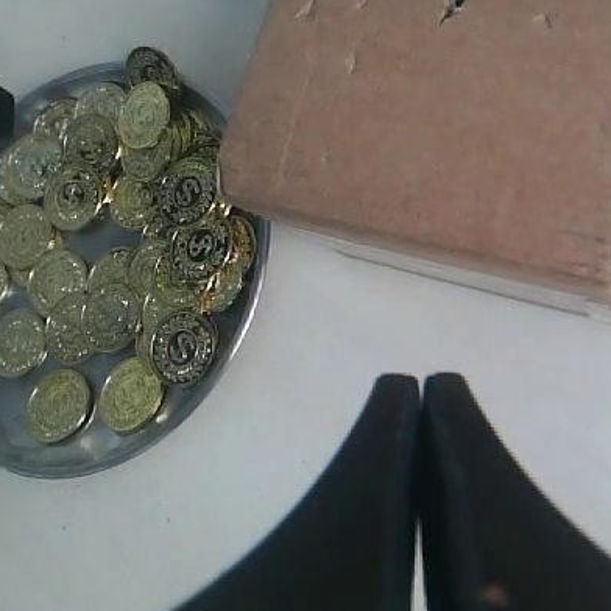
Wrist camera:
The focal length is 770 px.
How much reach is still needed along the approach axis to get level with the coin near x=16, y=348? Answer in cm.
The approach-axis offset between the TCP and the coin near x=16, y=348 is 22.9 centimetres.
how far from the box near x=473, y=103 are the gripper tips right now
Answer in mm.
Right now, the box near x=473, y=103 is 125 millimetres from the gripper tips.
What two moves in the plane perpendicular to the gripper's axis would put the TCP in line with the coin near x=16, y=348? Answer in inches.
In the tool frame, pointing the fingers straight at the coin near x=16, y=348 calls for a shift of 7.5 inches left and 4.5 inches down.
